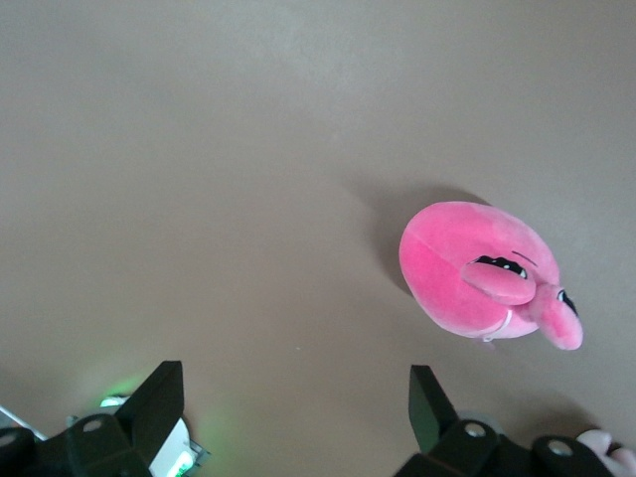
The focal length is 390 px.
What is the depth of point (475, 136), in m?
0.481
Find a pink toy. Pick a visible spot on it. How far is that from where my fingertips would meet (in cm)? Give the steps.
Where the fingertips would meet: at (296, 388), depth: about 16.4 cm
Pink toy: at (480, 270), depth: about 34.6 cm
Forward = object depth - fingertip depth = 34.6 - 16.4 = 18.2 cm
Right of the fingertips: about 15.4 cm
Down from the fingertips: about -3.7 cm
Distance = sqrt(forward^2 + right^2 + down^2) = sqrt(18.2^2 + 15.4^2 + (-3.7)^2) = 24.1 cm
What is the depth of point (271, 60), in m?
0.495
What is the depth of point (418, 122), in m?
0.487
